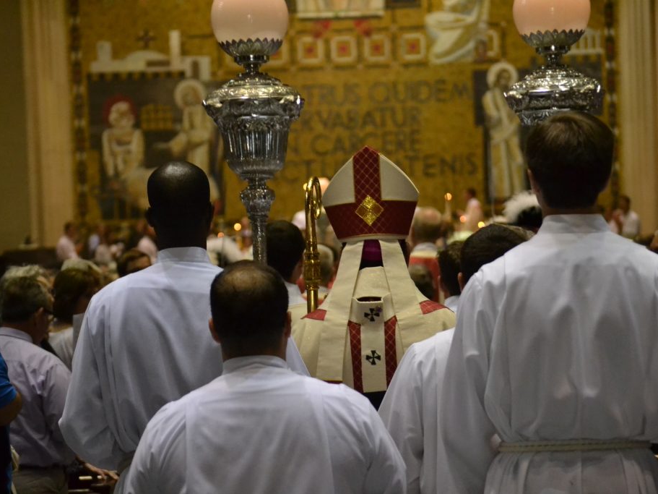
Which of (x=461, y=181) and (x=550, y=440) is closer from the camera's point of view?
(x=550, y=440)

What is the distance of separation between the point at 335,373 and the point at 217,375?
1893mm

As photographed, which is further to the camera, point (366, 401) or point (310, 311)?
point (310, 311)

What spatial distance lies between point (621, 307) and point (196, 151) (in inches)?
1440

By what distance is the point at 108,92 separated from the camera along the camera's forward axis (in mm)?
42467

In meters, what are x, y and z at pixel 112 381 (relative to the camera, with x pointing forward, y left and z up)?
(6.83, 0.64, -0.40)

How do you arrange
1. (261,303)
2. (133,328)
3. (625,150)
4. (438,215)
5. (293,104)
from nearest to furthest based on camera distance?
(261,303) < (133,328) < (293,104) < (438,215) < (625,150)

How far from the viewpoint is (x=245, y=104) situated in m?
9.31

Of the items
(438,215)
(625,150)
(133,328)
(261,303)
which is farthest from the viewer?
(625,150)

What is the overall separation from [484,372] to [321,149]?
36527 millimetres

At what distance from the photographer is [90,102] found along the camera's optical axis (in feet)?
139

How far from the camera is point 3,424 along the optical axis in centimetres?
775

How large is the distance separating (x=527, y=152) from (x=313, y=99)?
36490mm

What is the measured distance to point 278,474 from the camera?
17.3ft

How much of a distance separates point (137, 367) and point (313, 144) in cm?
3570

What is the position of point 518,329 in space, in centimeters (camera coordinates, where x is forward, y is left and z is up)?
(586, -48, -21)

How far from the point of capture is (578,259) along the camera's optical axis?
5914 millimetres

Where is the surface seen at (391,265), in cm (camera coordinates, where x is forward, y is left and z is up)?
(888, -24, -7)

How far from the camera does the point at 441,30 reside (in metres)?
42.4

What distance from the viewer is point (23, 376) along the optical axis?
9947 mm

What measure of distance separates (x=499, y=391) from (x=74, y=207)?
37011 mm

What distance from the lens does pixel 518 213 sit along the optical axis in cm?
1170

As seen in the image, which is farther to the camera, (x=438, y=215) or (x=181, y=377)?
(x=438, y=215)
